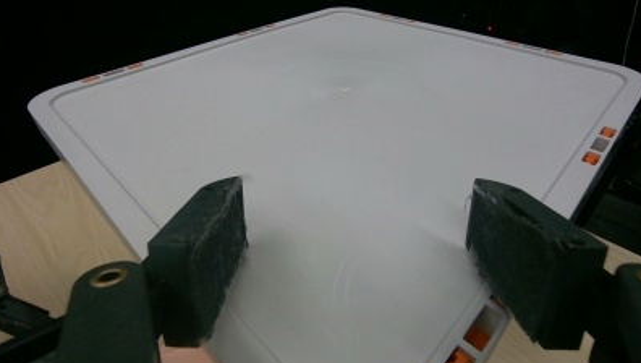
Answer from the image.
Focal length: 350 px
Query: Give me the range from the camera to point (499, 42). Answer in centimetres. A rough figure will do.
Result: about 26 cm
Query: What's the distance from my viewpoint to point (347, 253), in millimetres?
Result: about 99 mm
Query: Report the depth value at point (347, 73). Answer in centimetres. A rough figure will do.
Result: about 22 cm
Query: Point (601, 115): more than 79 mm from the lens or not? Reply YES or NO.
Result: YES
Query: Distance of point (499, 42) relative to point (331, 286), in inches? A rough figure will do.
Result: about 10 in
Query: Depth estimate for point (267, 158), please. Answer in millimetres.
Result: about 158 mm
